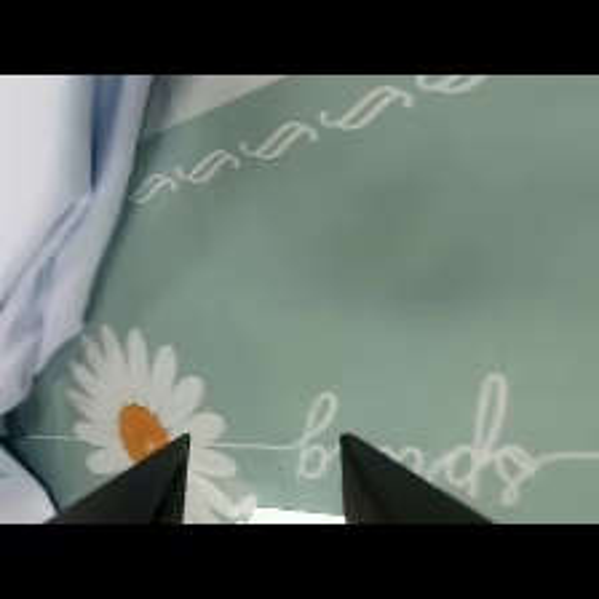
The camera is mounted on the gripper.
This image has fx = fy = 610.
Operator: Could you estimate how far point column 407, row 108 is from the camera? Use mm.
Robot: Around 188 mm
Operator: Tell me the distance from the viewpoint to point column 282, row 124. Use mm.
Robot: Around 216 mm
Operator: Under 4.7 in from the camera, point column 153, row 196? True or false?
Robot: False
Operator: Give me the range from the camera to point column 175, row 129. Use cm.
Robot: Around 24.6 cm
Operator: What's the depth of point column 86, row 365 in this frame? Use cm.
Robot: Around 33.3 cm
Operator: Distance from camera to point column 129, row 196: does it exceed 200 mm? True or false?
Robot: True
